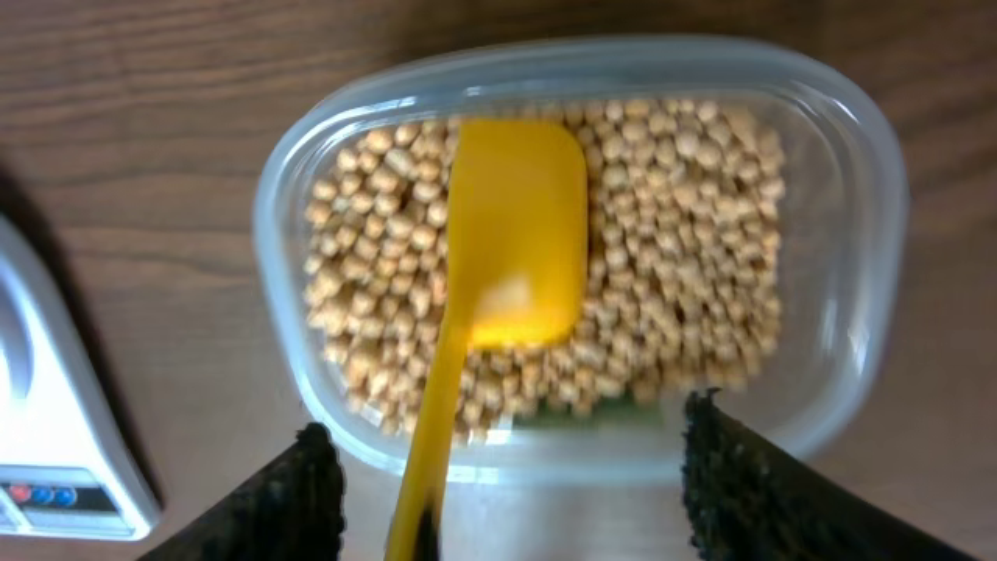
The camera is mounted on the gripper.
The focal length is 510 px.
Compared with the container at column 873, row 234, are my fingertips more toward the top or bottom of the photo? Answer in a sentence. The fingertips are closer to the bottom edge than the container at column 873, row 234.
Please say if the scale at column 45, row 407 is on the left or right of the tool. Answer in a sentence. Relative to my fingers, the scale at column 45, row 407 is on my left.
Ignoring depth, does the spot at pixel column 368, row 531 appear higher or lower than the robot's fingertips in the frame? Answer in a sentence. In the frame, the spot at pixel column 368, row 531 appears lower than the robot's fingertips.
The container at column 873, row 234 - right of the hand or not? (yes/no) Yes.
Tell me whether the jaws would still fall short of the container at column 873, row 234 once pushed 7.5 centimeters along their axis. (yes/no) No.
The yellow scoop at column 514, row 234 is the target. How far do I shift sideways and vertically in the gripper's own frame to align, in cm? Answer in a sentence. In the gripper's frame, pointing the fingers straight at the yellow scoop at column 514, row 234 calls for a shift of 0.5 centimeters right and 2.8 centimeters up.
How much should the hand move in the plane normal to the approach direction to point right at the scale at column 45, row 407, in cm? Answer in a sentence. Aligning the claw with the scale at column 45, row 407 in the gripper frame takes 21.4 centimeters left and 8.4 centimeters down.
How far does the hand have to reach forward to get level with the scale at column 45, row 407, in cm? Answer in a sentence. In the gripper's forward direction, the gap from the tips to the scale at column 45, row 407 measures 11.8 centimeters.
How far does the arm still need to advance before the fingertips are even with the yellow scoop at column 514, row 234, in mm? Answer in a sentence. The axial distance from the jaws to the yellow scoop at column 514, row 234 is 48 millimeters.
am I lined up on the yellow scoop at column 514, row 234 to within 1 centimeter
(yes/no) No.
